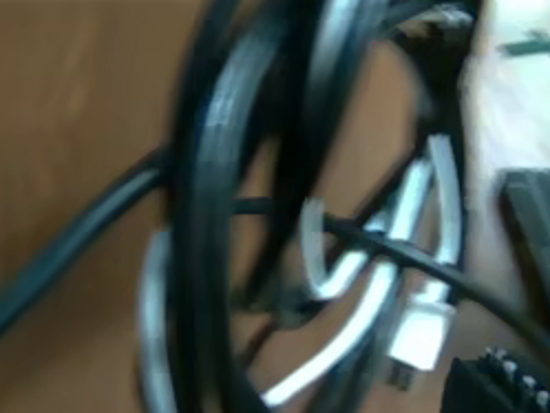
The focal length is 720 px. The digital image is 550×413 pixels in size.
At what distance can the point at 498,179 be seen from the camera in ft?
2.180

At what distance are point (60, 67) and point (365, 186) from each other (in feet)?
1.214

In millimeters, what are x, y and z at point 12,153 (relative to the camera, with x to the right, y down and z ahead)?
(-252, -50, 658)

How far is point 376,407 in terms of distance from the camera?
0.489 m

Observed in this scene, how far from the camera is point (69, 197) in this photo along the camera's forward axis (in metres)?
0.617

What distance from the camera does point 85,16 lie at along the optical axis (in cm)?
86.9

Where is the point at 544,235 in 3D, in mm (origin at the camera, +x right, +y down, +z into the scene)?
(201, 20, 586)

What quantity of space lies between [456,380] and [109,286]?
477 millimetres

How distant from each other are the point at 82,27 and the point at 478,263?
0.534 meters

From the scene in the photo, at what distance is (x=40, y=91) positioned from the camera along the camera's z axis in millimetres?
741

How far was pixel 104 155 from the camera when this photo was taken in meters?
0.665

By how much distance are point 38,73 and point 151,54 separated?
13.0 cm

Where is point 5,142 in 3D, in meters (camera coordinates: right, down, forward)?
(-0.264, -0.062, 0.672)

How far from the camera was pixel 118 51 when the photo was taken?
806 mm

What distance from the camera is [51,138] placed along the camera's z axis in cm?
67.8

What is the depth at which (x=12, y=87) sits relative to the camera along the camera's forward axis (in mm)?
743
